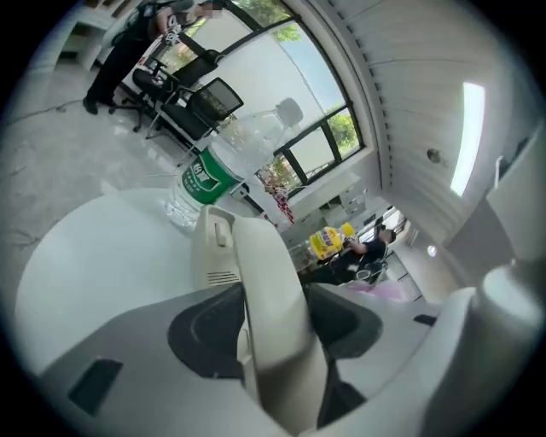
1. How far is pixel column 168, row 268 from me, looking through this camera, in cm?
13.2 cm or so.
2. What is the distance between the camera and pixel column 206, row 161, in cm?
About 12.7 cm from the camera.
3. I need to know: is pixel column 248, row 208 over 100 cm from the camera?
Yes
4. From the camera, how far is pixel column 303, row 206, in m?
Maybe 2.337 m.
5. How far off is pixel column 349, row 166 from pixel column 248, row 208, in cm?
I get 209.7 cm.
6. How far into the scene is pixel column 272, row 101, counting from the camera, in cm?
Looks like 159.1 cm.
